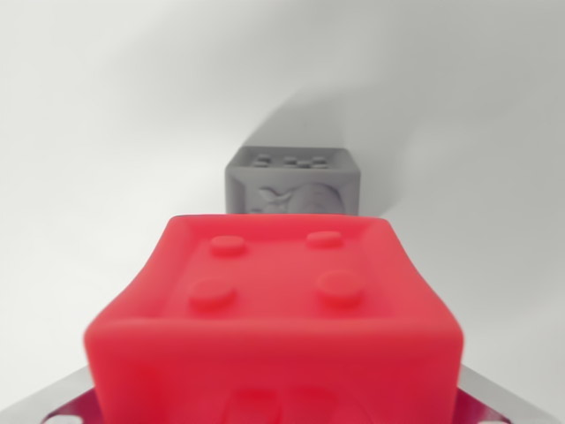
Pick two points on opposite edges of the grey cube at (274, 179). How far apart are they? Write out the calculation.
Real span ≈ 5.2 cm
Endpoints: (226, 179), (359, 180)
Span in the image = √((359 - 226)² + (180 - 179)²) = 133 px
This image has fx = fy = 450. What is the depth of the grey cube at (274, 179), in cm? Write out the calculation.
Distance = focal length × real span / span in the image = 450 × 5.2 / 133 = 17.6 cm
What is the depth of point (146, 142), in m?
0.23
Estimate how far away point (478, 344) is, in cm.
25.5
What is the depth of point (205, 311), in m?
0.07
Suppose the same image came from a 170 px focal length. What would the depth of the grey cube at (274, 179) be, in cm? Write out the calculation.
Distance = focal length × real span / span in the image = 170 × 5.2 / 133 = 6.6 cm
